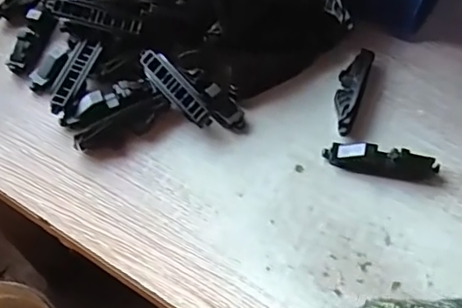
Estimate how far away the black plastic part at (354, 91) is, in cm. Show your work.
Opposite edges: (365, 48), (339, 134)
Real span ~ 7.1 cm
Apparent span = sqrt((365 - 339)**2 + (134 - 48)**2) = 90 px
Focal length ~ 540 px
Depth = focal length * real span / apparent span = 540 * 7.1 / 90 = 42.6 cm
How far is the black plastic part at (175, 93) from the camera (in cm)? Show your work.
Opposite edges: (141, 54), (210, 120)
Real span ~ 7.4 cm
Apparent span = sqrt((210 - 141)**2 + (120 - 54)**2) = 95 px
Depth = focal length * real span / apparent span = 540 * 7.4 / 95 = 42.1 cm
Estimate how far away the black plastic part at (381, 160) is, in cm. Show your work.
Opposite edges: (322, 151), (439, 169)
Real span ~ 8.7 cm
Apparent span = sqrt((439 - 322)**2 + (169 - 151)**2) = 118 px
Depth = focal length * real span / apparent span = 540 * 8.7 / 118 = 39.8 cm
